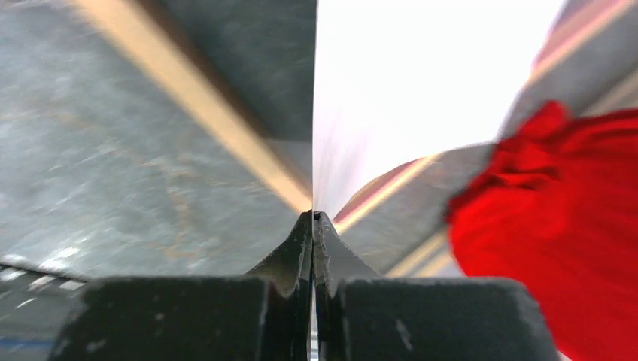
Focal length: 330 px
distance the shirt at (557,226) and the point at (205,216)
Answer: About 47.8 cm.
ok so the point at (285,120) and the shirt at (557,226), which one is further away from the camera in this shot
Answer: The shirt at (557,226).
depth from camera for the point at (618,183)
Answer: About 42.2 cm.
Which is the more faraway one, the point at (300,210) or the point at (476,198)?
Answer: The point at (476,198).
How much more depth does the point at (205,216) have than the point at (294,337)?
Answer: About 17.9 cm.
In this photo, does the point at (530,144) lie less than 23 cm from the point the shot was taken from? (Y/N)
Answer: N.
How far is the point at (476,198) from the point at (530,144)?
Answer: About 8.9 cm.
